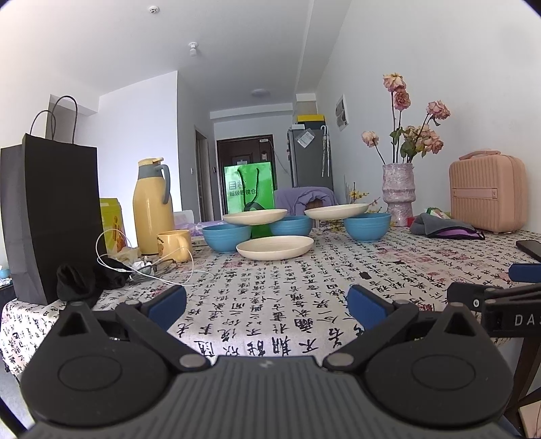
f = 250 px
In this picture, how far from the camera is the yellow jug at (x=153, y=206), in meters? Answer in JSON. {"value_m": 0.727}
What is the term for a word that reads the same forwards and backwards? A palindrome
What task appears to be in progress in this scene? Possibly tabletop object handling with a gripper
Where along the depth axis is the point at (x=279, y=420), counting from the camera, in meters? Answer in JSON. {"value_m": 0.039}
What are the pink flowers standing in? A speckled vase
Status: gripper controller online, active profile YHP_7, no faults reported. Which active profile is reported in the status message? The active profile reported is YHP_7.
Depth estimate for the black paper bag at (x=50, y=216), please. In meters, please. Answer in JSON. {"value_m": 0.343}
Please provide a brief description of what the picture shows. A robot gripper is positioned before a table with a speckled covering that holds bowls, plates, a jug, a mug, bags and a vase of flowers in a white-walled room.
